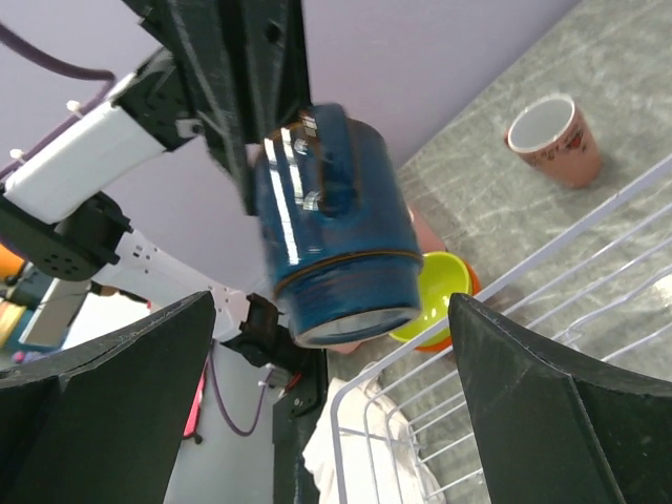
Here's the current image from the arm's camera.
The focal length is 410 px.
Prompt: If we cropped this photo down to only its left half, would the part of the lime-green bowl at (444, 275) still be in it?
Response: no

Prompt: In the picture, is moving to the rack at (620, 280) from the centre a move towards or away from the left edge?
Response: away from

